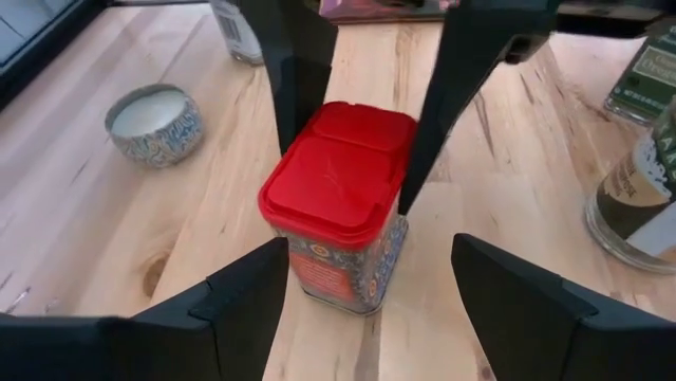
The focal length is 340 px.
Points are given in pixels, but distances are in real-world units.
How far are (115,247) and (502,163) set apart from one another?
10.12 inches

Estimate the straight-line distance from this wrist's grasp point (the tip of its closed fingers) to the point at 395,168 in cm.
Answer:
3.3

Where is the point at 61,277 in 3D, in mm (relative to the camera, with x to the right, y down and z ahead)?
(-171, 51, 207)

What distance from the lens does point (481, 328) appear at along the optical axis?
89 millimetres

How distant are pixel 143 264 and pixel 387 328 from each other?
15.0 centimetres

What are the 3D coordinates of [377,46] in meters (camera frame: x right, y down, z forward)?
(0.034, -0.137, 0.318)

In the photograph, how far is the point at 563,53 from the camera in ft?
0.95

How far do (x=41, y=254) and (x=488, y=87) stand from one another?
13.34 inches

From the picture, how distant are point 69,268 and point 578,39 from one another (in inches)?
16.82

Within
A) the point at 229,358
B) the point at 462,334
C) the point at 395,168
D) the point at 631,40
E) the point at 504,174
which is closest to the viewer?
the point at 229,358

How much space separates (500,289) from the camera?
79mm

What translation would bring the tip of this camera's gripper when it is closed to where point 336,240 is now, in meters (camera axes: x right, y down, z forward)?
(-0.011, -0.004, 0.001)

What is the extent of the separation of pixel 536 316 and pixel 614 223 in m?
0.15

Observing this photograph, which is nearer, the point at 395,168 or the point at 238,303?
the point at 238,303

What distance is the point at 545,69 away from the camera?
0.915 ft

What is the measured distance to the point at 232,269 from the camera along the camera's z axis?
0.08m

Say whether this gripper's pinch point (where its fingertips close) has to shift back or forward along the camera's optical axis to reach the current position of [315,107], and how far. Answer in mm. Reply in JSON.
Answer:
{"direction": "forward", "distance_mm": 42}

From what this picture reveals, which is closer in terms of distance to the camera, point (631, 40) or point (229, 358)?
point (229, 358)

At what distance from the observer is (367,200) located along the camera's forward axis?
0.380ft

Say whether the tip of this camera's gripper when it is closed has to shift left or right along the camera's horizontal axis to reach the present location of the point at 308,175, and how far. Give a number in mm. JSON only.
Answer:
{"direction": "left", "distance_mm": 22}

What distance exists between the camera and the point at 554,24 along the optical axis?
0.09 meters

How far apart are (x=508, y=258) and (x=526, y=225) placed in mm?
130

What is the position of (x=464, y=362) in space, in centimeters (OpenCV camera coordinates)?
(5.9, 8.0, 16.2)

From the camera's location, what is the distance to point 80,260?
0.21 metres

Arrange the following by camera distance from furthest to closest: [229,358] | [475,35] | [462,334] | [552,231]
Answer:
[552,231] → [462,334] → [475,35] → [229,358]

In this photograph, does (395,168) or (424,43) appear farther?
(424,43)

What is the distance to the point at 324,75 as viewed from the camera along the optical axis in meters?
0.16
